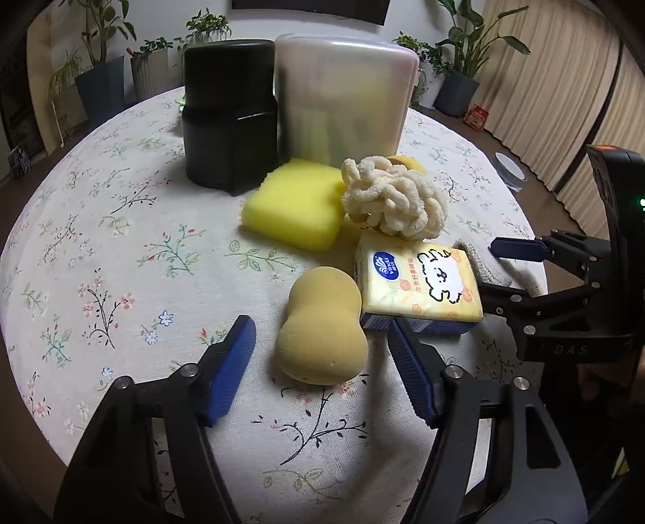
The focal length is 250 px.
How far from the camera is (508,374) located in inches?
4.60

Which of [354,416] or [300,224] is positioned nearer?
[354,416]

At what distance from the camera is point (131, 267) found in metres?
0.126

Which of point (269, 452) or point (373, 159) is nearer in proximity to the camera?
point (269, 452)

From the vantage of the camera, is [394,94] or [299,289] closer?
[299,289]

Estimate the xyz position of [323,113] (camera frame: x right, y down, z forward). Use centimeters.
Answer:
(0.2, -10.0, 15.2)

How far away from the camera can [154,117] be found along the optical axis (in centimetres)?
26.2

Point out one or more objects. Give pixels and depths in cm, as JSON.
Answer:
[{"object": "yellow block sponge", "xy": [294, 214], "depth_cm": 14.0}, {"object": "cream loofah ball", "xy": [395, 202], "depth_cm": 11.2}, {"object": "yellow tissue pack", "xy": [419, 282], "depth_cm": 12.2}, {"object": "tan peanut-shaped sponge", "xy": [323, 327], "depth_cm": 9.1}, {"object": "frosted plastic box", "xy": [343, 97], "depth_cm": 14.4}, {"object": "black container", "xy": [230, 113], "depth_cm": 14.0}]

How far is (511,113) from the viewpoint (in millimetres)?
1753

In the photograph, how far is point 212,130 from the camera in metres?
0.145

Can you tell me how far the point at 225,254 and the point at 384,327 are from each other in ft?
0.334

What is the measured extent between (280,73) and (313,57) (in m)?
0.034

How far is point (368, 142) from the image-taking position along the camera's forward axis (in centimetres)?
17.9

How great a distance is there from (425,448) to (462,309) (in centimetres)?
7.7

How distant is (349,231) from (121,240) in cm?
16.6

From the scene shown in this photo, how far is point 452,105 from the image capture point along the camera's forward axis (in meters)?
1.955

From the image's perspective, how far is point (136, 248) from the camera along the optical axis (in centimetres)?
13.6

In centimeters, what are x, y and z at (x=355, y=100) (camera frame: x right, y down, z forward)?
(2.5, -11.0, 14.8)
